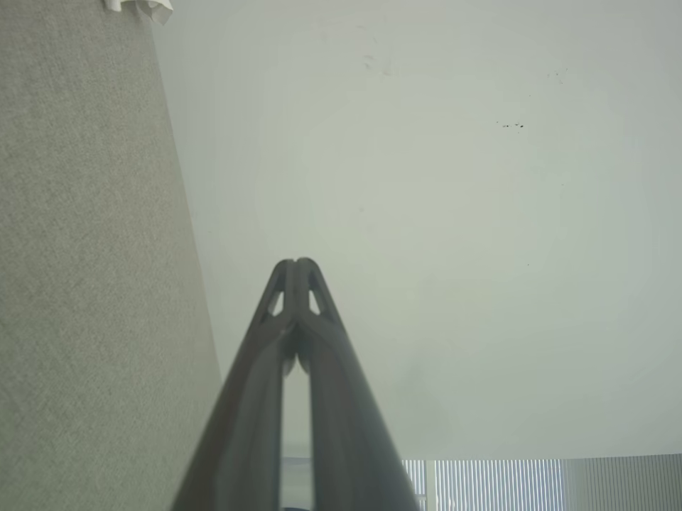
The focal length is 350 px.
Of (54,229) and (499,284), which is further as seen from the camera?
(499,284)

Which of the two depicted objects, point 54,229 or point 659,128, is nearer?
point 54,229

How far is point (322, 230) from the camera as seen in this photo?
0.674 metres

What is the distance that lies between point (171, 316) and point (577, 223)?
27.87 inches

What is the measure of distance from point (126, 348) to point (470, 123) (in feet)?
1.879

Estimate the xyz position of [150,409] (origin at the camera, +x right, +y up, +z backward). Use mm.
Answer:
(-160, -130, -280)

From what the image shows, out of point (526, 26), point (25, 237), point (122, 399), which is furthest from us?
point (526, 26)

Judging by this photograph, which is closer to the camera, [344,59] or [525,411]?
[344,59]

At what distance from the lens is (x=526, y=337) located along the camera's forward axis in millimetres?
805

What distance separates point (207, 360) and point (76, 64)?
350 mm

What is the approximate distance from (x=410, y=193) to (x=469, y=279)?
229mm

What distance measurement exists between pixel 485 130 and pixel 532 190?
0.150m

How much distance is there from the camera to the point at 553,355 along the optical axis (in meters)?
0.832

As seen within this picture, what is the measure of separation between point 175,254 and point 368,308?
53.0 centimetres

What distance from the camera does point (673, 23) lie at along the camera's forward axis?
1.672 feet

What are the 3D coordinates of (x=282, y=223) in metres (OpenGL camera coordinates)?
(-0.114, 0.062, -0.657)

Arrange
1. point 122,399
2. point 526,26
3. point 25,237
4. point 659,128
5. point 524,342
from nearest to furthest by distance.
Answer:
point 25,237 → point 122,399 → point 526,26 → point 659,128 → point 524,342

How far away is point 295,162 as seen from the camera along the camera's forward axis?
0.590 metres

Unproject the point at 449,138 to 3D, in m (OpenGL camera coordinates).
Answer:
(0.177, 0.196, -0.590)

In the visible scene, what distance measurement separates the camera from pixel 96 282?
0.207 m

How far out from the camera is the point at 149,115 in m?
0.274

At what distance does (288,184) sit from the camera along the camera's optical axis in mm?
613

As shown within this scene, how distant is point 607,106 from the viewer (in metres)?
0.579
